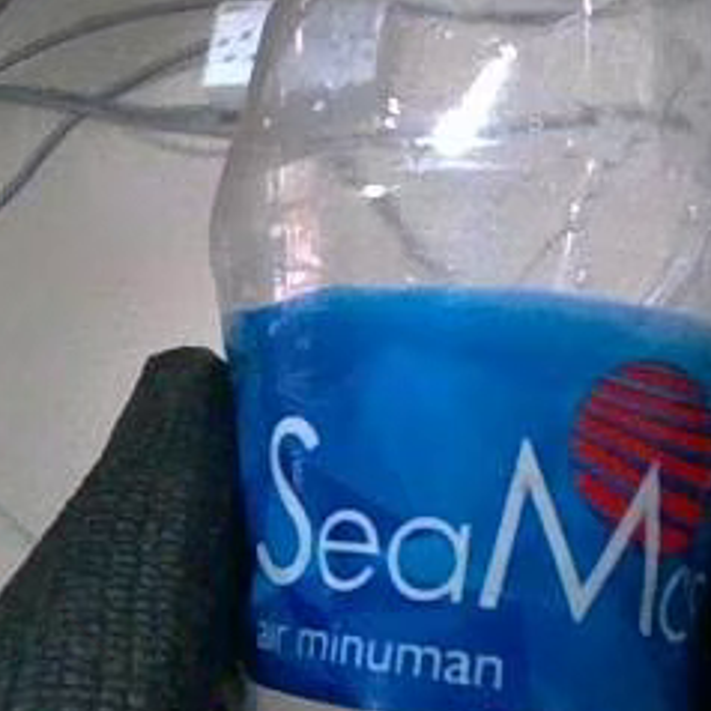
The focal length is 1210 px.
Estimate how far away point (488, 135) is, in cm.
7.9
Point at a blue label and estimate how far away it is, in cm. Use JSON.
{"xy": [482, 467], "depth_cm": 6.9}
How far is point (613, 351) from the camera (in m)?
0.072
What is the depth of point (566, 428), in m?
0.070
